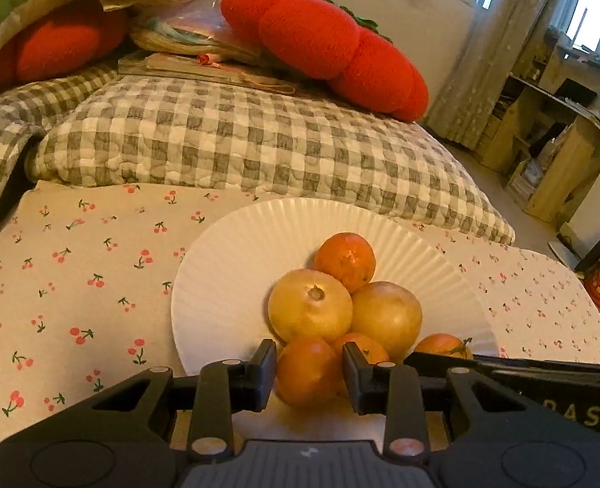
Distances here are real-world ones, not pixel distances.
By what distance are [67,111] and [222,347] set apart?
382mm

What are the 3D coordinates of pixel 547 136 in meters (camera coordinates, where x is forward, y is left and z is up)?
(1.424, -1.365, 0.634)

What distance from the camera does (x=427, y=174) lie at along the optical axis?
0.370m

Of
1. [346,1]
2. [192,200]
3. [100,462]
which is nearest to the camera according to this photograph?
[100,462]

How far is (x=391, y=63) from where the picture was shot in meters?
0.396

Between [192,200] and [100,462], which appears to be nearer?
[100,462]

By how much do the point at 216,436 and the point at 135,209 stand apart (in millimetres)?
249

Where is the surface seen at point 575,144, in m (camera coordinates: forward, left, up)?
(1.313, -1.497, 0.590)

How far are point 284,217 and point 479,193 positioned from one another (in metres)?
0.300

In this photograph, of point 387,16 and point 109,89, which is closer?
point 109,89

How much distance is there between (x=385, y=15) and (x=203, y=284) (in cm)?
225.5

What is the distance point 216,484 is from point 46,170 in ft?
1.102

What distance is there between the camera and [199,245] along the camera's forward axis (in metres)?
0.200

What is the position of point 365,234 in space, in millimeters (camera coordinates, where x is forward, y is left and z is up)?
(268, -53, 8)

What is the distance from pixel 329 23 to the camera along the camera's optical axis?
35.6cm

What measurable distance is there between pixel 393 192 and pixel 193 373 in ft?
0.946

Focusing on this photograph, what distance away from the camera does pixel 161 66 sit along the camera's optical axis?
14.74 inches

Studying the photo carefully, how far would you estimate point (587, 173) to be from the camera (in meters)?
1.440

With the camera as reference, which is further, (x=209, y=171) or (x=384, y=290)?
(x=209, y=171)

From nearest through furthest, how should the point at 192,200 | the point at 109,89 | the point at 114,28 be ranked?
the point at 192,200 → the point at 109,89 → the point at 114,28

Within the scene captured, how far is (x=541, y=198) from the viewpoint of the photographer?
5.118ft

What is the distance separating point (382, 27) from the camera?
1.804 metres

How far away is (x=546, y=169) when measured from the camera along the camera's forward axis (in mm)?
1467
